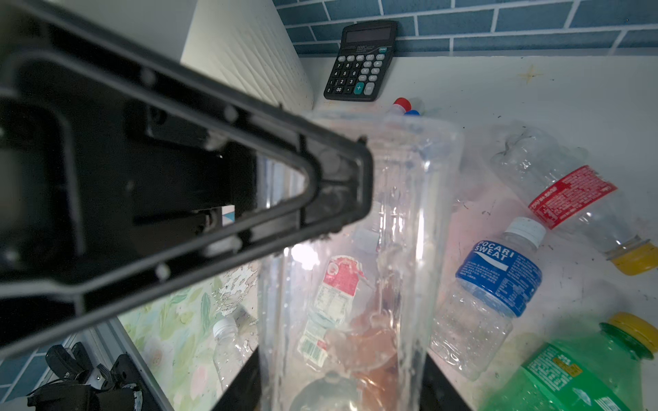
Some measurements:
**Question:** Suppose a calibration error shifted a marker from the blue-labelled bottle located at (492, 290) to the calculator. In which direction is the shift, left or right?
**Answer:** left

**Question:** If I exchange the positions of the calculator and the green bottle located at (579, 374), which way does the green bottle located at (579, 374) travel in this photo, left or right?
**Answer:** left

**Question:** Would the blue-labelled bottle located at (492, 290) need a longer hook than the calculator to pull it in to the camera?
**Answer:** no

**Question:** Consider two claims. First: the green bottle located at (579, 374) is farther from the lens than the calculator. Second: the calculator is farther from the lens than the green bottle located at (579, 374). Which one is correct, the first claim or the second claim?
**Answer:** the second claim

**Question:** Cropping away the lower part of the picture bit by bit, which of the calculator or the blue-labelled bottle located at (492, 290) is the last to remain?
**Answer:** the calculator

**Question:** Relative to the blue-labelled bottle located at (492, 290), is steering to the left a move toward or away from it?
**Answer:** away from

